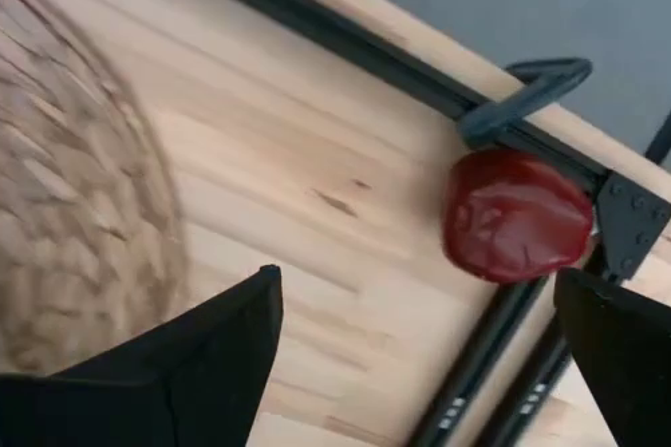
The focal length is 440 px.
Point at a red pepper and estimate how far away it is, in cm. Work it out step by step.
Pixel: (517, 213)
Opposite edges: (443, 215), (592, 215)
Apparent size = 592 − 443 = 149 px
Real size ≈ 8.3 cm
Distance from the camera = focal length × real size ÷ apparent size = 440 × 8.3 ÷ 149 = 24.5 cm
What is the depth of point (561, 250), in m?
0.243
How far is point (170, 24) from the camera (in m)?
0.242
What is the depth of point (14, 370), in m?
0.267
